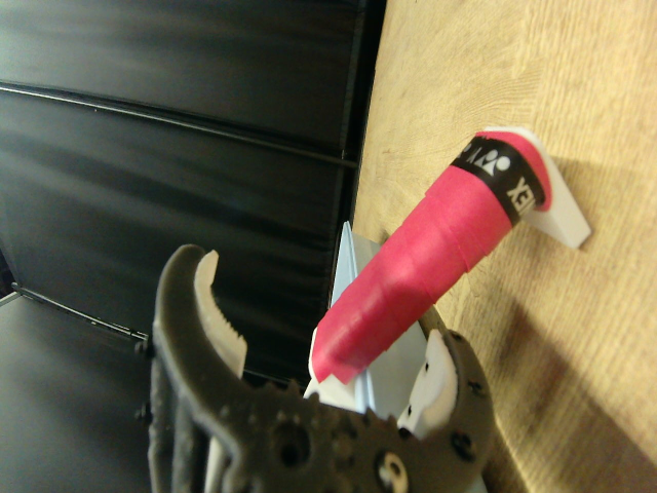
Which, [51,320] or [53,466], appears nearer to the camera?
[53,466]

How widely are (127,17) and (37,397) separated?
0.901m

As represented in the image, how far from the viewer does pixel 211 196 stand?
715 millimetres

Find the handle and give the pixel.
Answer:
[430,256]

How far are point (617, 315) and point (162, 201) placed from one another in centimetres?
80.6

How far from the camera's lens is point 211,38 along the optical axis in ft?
1.954

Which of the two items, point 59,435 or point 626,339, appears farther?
point 59,435

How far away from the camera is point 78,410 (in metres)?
0.712

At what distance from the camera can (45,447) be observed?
63.9 centimetres

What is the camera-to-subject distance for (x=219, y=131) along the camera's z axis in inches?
25.86

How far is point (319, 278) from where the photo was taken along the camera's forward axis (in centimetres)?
75.7

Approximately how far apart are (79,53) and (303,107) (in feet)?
1.690

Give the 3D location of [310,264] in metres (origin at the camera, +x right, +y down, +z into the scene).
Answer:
(-0.002, 0.108, 0.745)

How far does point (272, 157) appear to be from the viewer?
0.664 m

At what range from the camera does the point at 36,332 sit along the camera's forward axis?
85.6cm

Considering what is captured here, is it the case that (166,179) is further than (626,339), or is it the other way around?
(166,179)

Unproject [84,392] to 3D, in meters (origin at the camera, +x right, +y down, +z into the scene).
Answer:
(-0.563, 0.429, 0.745)
